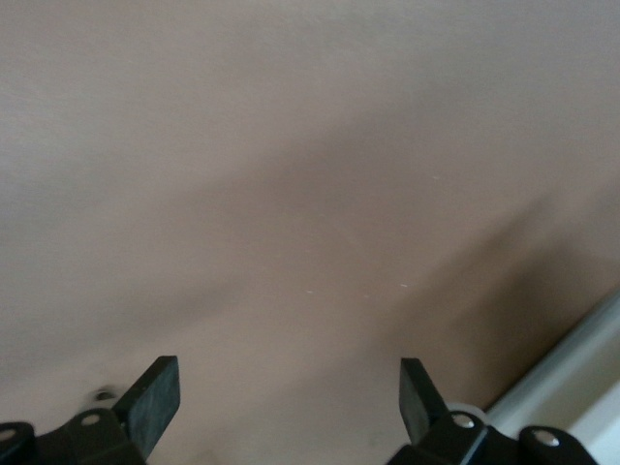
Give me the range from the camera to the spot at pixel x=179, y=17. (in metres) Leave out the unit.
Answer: 0.210
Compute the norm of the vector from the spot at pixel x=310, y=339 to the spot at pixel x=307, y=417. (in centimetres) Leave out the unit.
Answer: 8.9
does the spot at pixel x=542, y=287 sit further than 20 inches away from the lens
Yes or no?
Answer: no
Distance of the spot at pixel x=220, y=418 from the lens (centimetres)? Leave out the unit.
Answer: 32.4
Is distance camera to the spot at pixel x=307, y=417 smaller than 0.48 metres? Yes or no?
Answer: yes
